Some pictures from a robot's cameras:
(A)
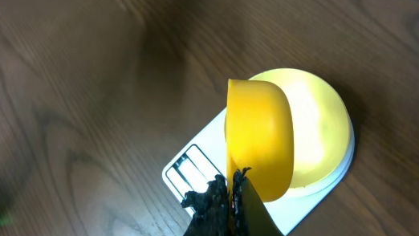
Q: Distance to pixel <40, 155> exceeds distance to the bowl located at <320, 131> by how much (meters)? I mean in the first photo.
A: 0.141
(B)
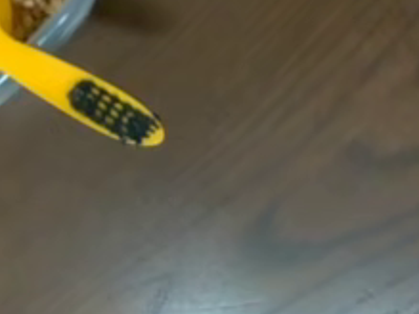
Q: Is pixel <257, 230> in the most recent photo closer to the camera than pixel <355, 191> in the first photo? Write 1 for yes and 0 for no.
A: 0
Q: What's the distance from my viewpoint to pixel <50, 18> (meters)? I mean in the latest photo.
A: 0.292
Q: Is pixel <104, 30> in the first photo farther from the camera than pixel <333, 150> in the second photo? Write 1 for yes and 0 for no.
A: 1
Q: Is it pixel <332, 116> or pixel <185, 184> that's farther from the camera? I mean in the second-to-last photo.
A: pixel <185, 184>
